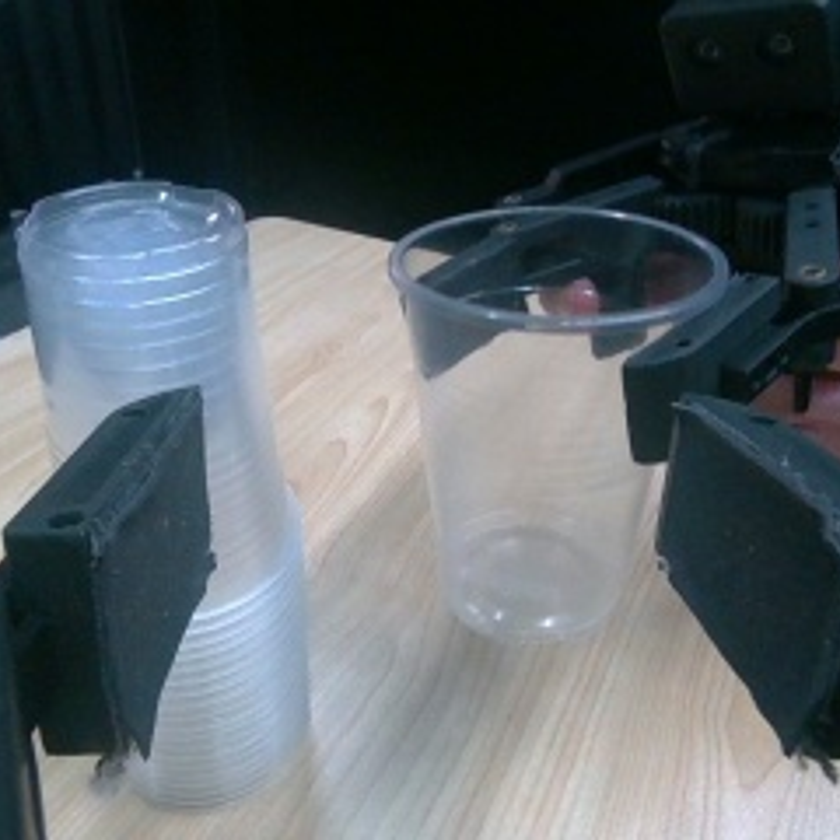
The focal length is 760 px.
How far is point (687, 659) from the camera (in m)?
0.294
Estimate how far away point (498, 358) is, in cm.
14.6
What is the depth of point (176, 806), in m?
0.239
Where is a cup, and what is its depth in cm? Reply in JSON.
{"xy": [544, 288], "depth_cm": 19.7}
